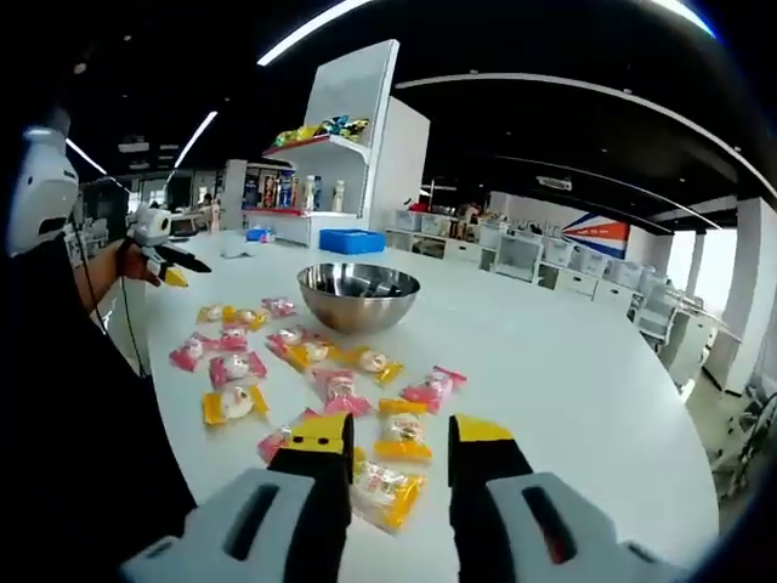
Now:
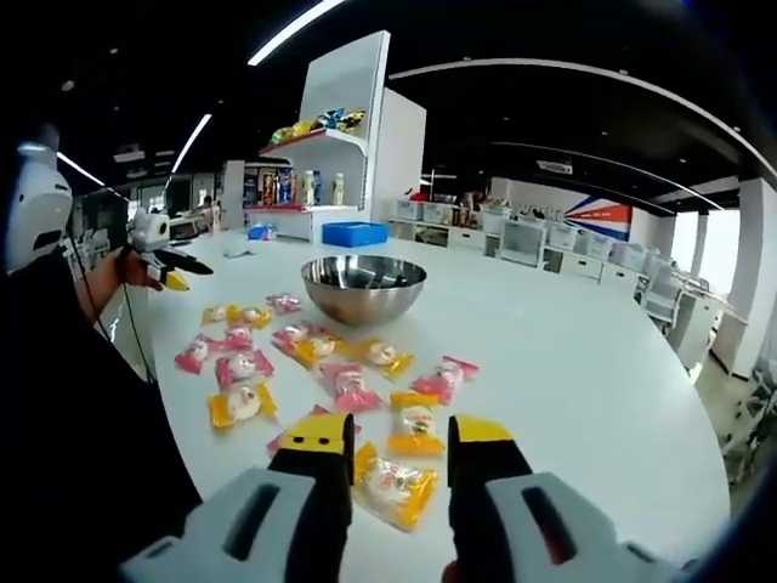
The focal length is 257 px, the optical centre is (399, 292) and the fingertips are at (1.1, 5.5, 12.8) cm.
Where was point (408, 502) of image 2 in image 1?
[393, 505]
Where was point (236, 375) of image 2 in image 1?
[230, 375]
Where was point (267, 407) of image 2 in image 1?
[259, 408]
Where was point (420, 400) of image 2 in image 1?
[408, 407]
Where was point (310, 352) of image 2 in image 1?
[303, 357]
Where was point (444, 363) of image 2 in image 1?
[434, 373]
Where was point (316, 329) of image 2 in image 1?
[310, 334]
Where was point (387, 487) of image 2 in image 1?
[374, 490]
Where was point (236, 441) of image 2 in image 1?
[228, 439]
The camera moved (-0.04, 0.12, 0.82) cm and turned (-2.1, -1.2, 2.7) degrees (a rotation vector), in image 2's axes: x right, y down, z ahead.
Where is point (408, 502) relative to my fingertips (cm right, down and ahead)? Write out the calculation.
Same point in image 1: (393, 505)
Lens distortion: too large to triangulate
Estimated depth ≈ 13.8 cm
Right of the camera ≈ 0.6 cm
Down from the camera ≈ 15.0 cm
From the fingertips = (right, down, depth) − fingertips = (0.6, 15.0, 13.8) − (1.1, 5.5, 12.8) = (-0.5, 9.5, 1.0) cm
Between the fingers? no
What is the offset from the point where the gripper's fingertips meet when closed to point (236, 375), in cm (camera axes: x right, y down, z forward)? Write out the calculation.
Same point in image 1: (230, 375)
Lens distortion: too large to triangulate
Estimated depth ≈ 24.3 cm
Right of the camera ≈ -19.0 cm
Down from the camera ≈ 9.7 cm
From the fingertips = (right, down, depth) − fingertips = (-19.0, 9.7, 24.3) − (1.1, 5.5, 12.8) = (-20.1, 4.2, 11.5) cm
Between the fingers? no
